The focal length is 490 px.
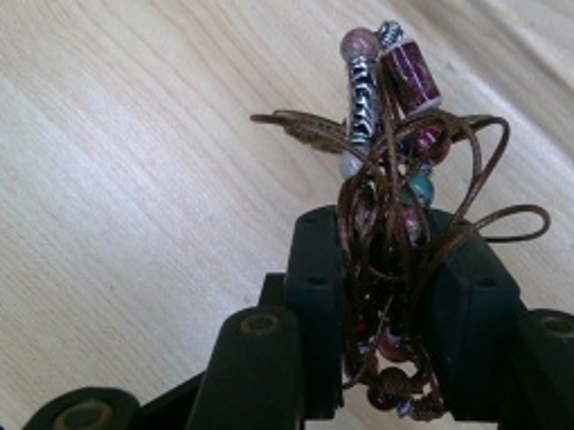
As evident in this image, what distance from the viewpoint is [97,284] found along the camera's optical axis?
0.18m

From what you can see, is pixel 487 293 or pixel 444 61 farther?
pixel 444 61

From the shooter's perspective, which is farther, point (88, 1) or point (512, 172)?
point (88, 1)

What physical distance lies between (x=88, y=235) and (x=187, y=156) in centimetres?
4.4

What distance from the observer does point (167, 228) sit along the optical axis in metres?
0.17

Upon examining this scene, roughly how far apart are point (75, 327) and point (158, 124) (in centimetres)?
7.6

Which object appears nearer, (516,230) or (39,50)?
(516,230)

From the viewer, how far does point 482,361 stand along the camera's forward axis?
70 millimetres

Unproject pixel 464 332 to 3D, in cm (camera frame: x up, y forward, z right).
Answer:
(-1.7, 6.9, 2.6)

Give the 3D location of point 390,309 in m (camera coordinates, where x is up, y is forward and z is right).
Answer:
(-0.017, 0.085, 0.018)

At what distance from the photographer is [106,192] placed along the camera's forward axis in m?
0.17

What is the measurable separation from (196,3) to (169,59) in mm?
21

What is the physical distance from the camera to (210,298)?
16.9cm

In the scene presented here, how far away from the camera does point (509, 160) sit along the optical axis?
153 mm

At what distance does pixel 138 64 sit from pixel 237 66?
3.4cm

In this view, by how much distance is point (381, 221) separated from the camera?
0.277ft

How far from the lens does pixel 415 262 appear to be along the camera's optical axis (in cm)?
8.3

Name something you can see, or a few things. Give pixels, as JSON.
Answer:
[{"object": "bracelet", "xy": [392, 142]}]
